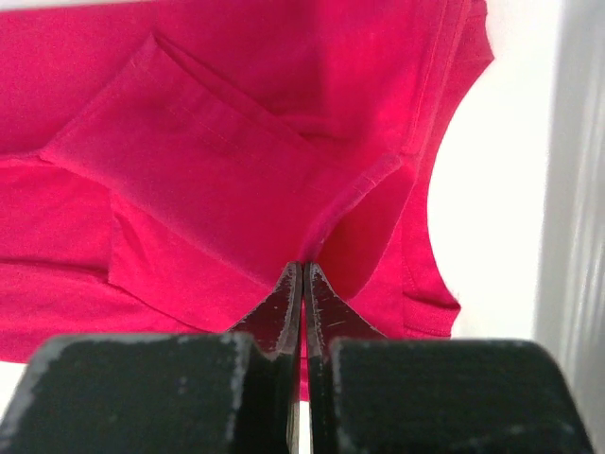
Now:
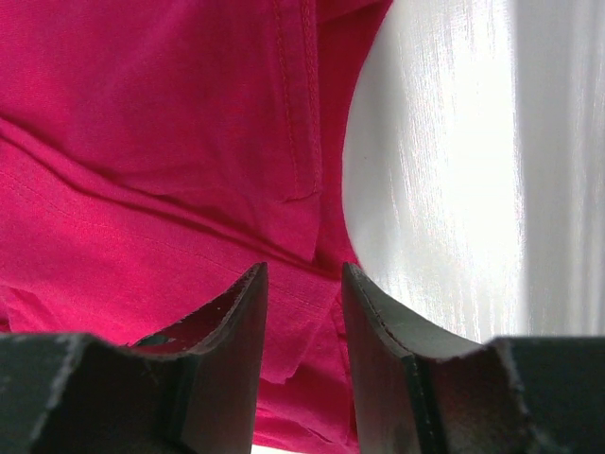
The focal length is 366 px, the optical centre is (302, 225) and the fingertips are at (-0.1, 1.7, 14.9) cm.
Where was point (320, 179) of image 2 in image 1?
[424, 148]
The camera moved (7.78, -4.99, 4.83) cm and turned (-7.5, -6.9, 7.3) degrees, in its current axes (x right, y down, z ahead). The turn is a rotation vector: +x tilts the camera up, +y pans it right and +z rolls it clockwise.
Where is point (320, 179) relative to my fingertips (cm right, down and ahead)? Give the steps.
In image 1: (424, 148)
Lens distortion: small
Without the rotation = (424, 148) rotated by (7.5, 6.9, -7.3) degrees = (466, 72)
Shift in x = 466 - 320 = 146 px
Pixels from centre = 466 - 302 = 164 px
Depth = (focal length · move right - pixels from centre · move ahead) / shift = (366 · 7.78 - 164 · 4.83) / 146 = (2847.48 - 792.12) / 146 = 2055.36 / 146 = 14.1 cm
Right of the camera = (x - centre x) · depth / focal length = (320 - 302) · 14.1 / 366 = 0.7 cm
Down from the camera = (y - centre y) · depth / focal length = (179 - 225) · 14.1 / 366 = -1.8 cm
Offset = (right, down, depth) - fingertips = (0.7, -1.8, 14.1) - (-0.1, 1.7, 14.9) = (0.8, -3.5, -0.8) cm
Between the fingers? no
